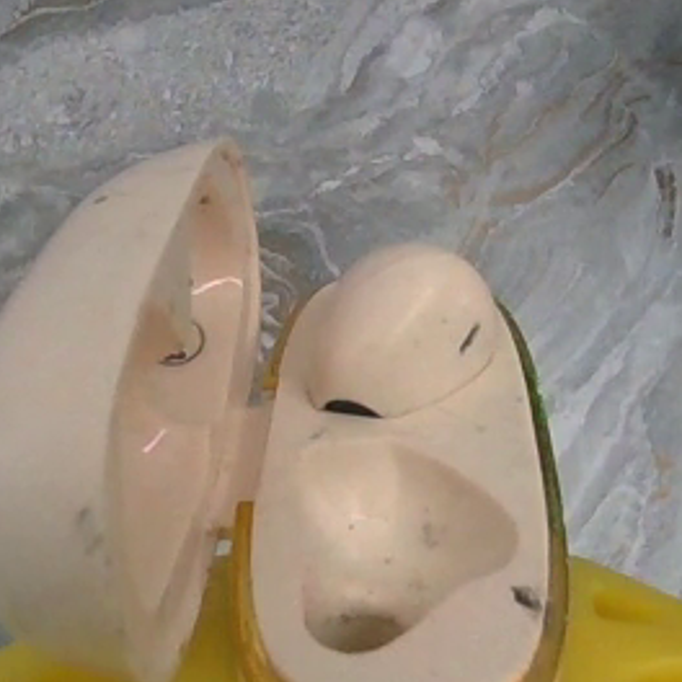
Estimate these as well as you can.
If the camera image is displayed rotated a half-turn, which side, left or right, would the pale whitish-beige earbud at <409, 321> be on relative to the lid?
Left.
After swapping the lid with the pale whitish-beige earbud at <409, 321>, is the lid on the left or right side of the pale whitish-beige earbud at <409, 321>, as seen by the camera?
Right.
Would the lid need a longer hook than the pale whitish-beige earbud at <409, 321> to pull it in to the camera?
No.
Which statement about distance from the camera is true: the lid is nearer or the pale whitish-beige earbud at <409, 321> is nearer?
The lid is nearer.
